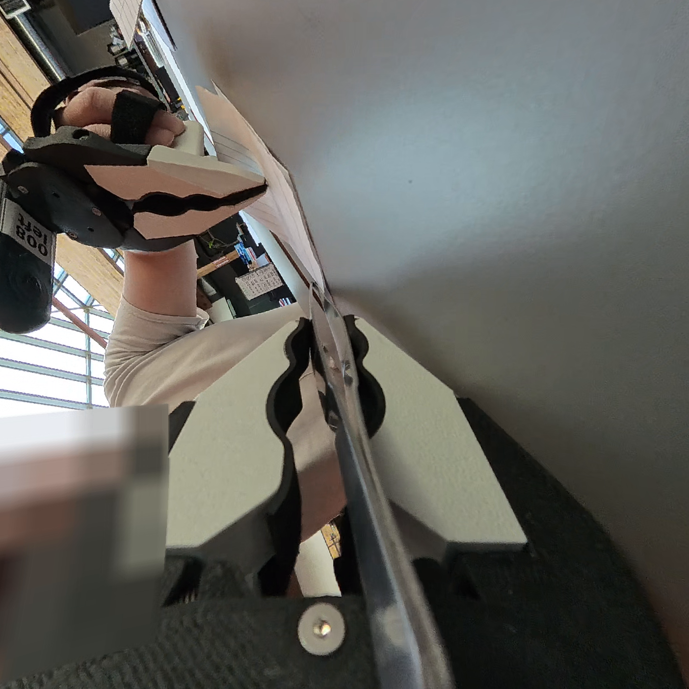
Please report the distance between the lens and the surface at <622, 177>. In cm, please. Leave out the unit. 3.6
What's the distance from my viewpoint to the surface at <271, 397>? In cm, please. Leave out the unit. 9.5
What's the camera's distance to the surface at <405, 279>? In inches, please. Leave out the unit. 3.9
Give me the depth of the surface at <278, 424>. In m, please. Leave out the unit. 0.092
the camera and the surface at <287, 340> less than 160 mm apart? yep
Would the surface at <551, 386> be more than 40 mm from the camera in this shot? yep
